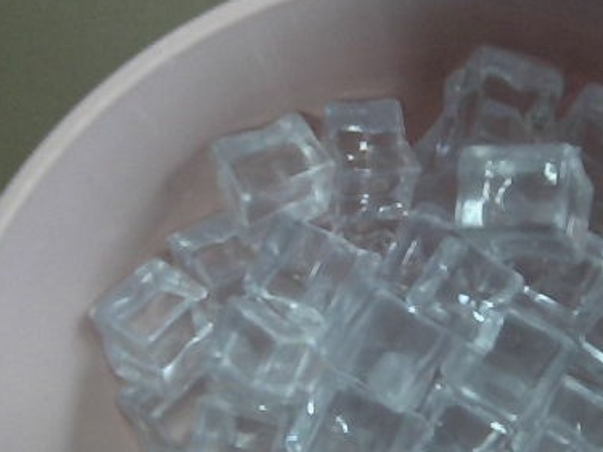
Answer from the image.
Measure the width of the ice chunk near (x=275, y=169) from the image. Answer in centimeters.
Something like 2.7 cm.

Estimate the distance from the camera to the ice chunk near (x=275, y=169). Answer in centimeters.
About 17.8 cm.

